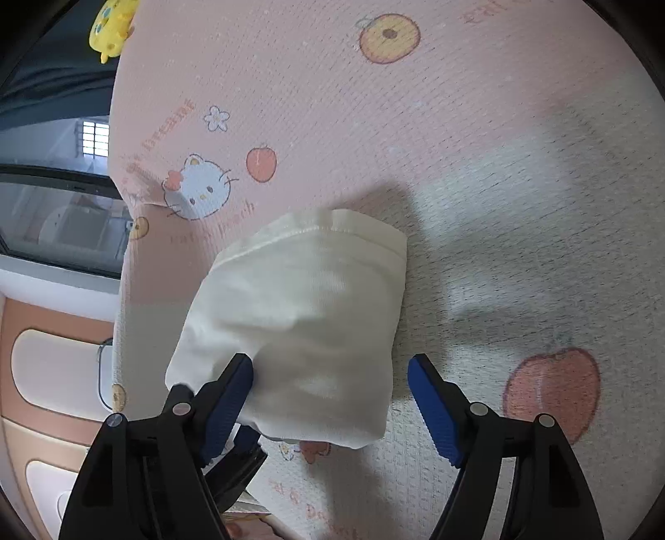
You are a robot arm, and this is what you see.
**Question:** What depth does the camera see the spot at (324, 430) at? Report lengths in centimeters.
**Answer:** 11.1 cm

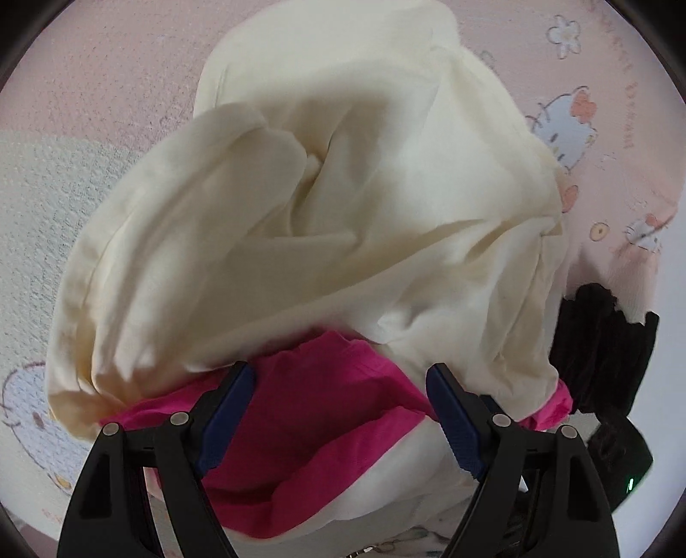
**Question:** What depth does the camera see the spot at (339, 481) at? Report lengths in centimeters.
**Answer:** 11.1 cm

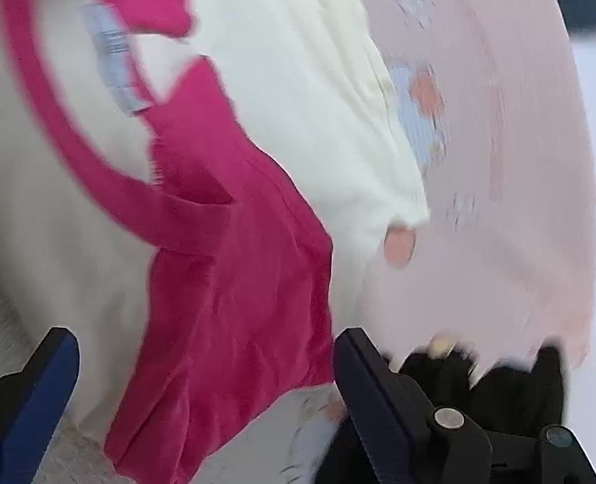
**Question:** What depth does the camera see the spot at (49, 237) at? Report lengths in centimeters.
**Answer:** 13.2 cm

